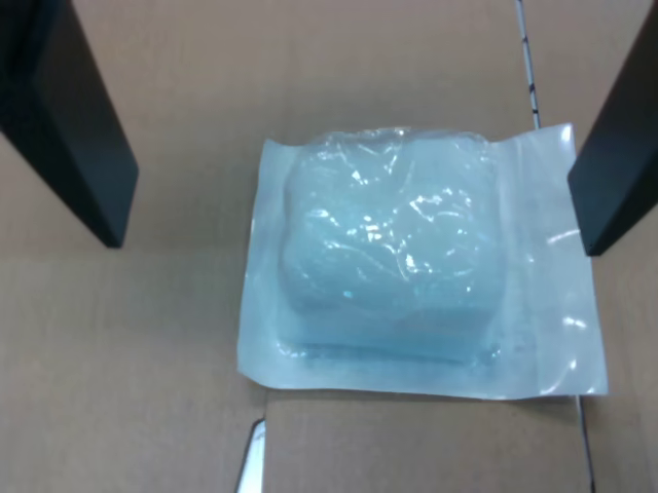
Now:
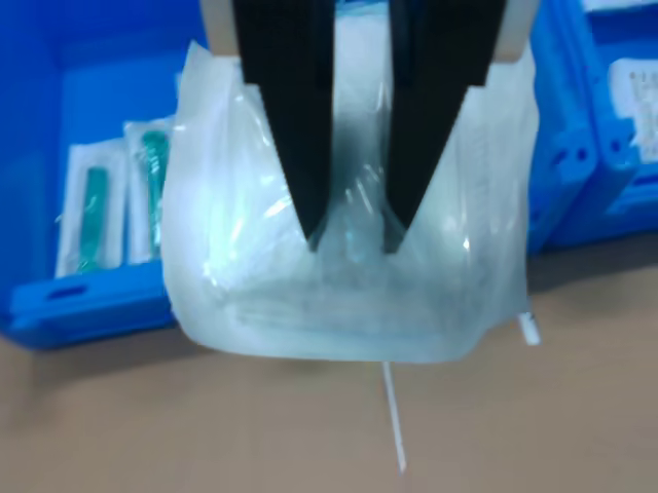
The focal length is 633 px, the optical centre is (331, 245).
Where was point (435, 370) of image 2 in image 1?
out of view
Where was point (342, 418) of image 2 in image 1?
out of view
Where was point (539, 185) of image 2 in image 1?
out of view
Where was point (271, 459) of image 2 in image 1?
out of view
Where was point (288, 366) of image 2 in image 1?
out of view
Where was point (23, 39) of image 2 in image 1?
out of view
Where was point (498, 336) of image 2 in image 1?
out of view
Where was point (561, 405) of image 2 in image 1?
out of view
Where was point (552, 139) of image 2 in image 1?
out of view
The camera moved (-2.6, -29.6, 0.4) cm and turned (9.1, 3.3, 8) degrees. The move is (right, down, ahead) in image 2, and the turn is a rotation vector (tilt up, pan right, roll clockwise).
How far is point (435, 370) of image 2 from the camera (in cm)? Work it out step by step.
In image 1: out of view, so can't triangulate
Depth by eye ≈ 34.2 cm
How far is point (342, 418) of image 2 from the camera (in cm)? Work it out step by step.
In image 1: out of view, so can't triangulate
Depth by eye ≈ 33.2 cm
